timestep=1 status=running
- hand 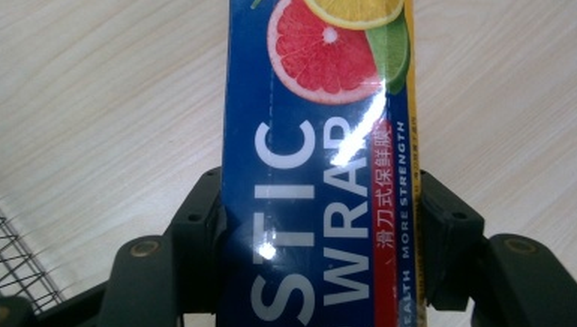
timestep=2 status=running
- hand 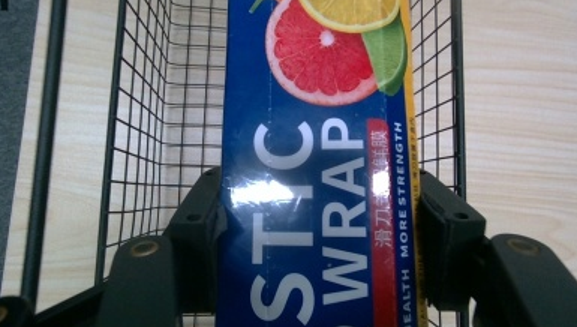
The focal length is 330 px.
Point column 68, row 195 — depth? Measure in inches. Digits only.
7.5
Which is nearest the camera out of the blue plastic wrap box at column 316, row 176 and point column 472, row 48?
blue plastic wrap box at column 316, row 176
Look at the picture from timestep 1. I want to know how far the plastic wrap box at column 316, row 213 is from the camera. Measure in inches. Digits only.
2.7
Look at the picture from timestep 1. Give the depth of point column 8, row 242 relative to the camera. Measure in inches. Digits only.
7.0
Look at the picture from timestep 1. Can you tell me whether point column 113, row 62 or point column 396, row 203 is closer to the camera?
point column 396, row 203
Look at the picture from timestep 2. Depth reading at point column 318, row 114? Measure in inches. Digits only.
2.8
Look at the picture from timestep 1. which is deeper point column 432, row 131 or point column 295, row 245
point column 432, row 131
